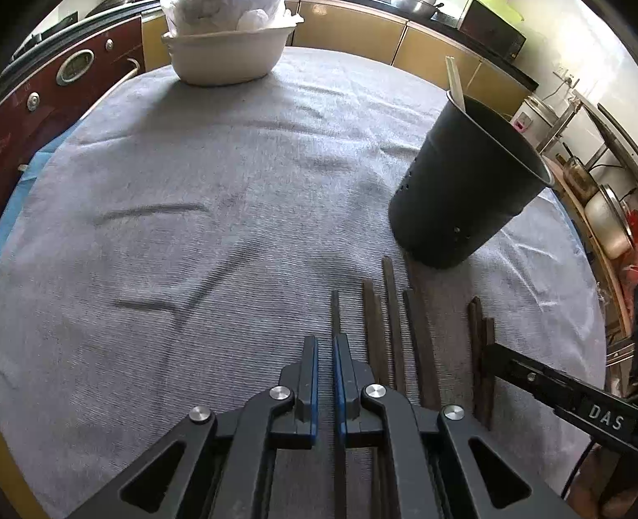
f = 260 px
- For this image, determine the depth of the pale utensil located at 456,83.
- 10.4 cm
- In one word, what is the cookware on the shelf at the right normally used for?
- Cooking
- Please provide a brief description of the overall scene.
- A robotic gripper is positioned over a cloth-covered table on which several dark, slender sticks lie beside a tilted black container. A white basin stands at the far edge of the table, and kitchen cabinets and shelves with cookware are visible in the background.
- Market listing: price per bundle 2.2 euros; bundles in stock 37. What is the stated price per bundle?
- 2.2 euros per bundle
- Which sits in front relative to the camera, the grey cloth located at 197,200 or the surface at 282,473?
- the surface at 282,473
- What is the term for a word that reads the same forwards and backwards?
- Such a word is called a palindrome.
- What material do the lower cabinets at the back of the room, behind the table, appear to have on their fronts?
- The cabinet fronts appear to be made of a glossy, gold-toned panel material.
